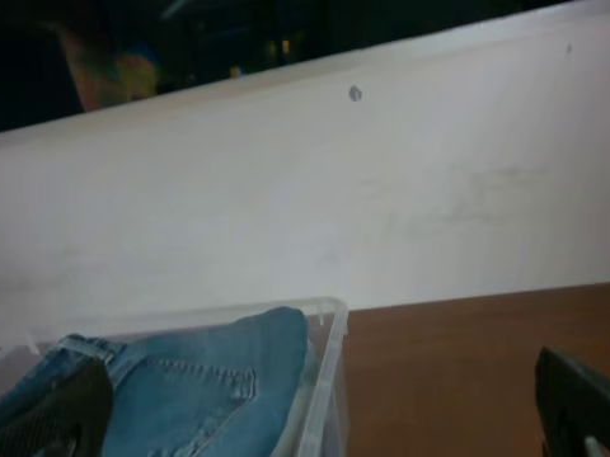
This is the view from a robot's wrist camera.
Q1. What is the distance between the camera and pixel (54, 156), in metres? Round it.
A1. 0.67 m

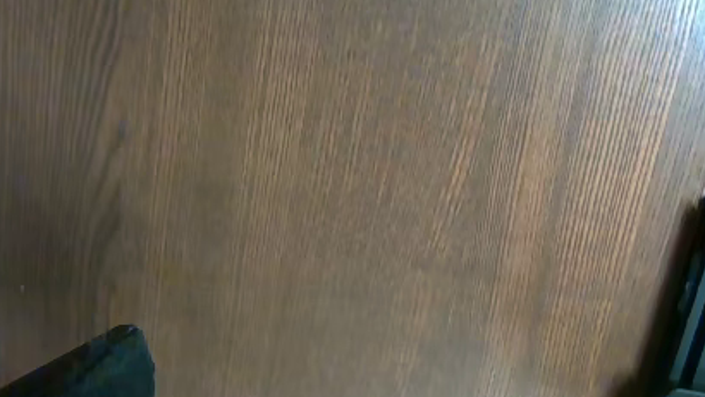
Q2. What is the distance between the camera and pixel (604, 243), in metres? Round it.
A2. 0.30 m

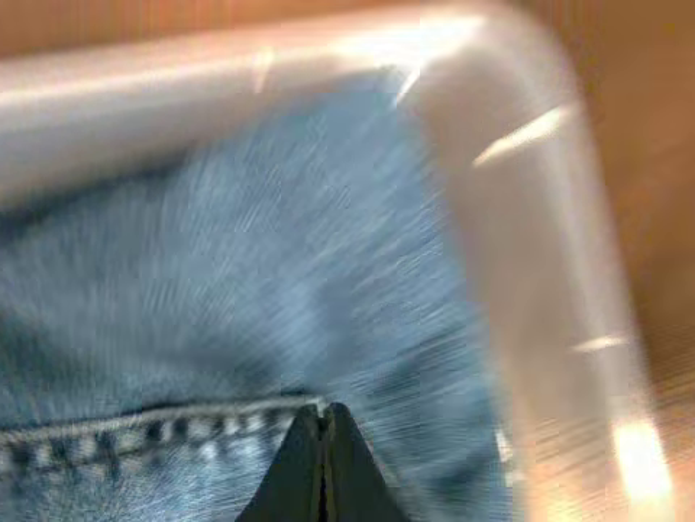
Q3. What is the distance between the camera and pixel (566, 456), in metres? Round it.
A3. 0.26 m

